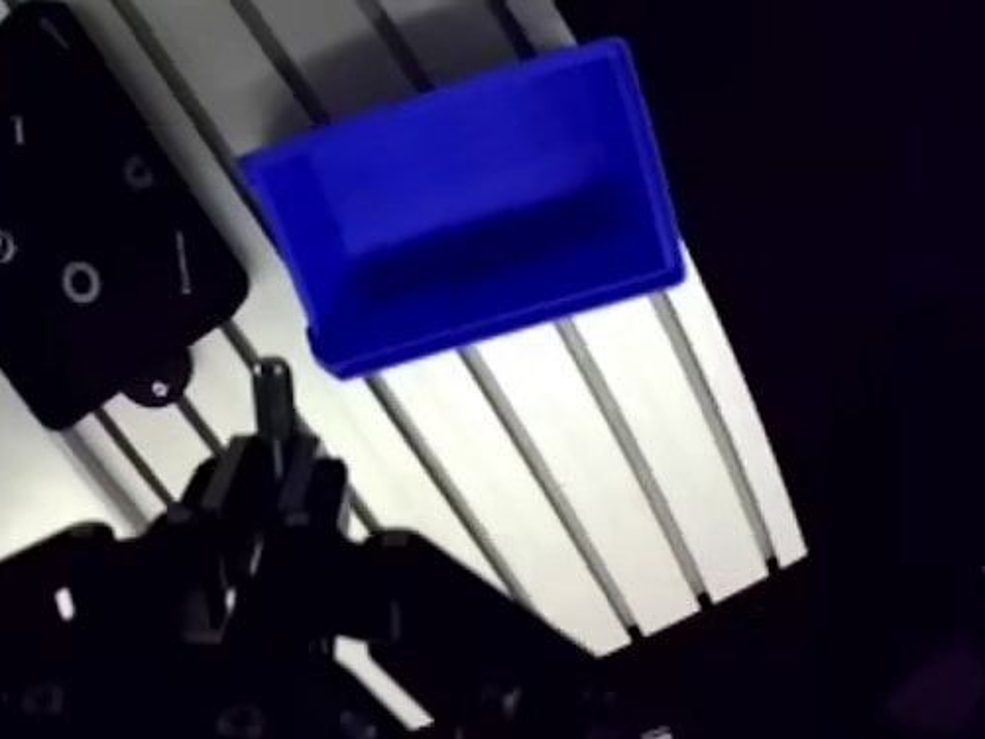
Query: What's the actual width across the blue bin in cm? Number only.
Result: 10.2
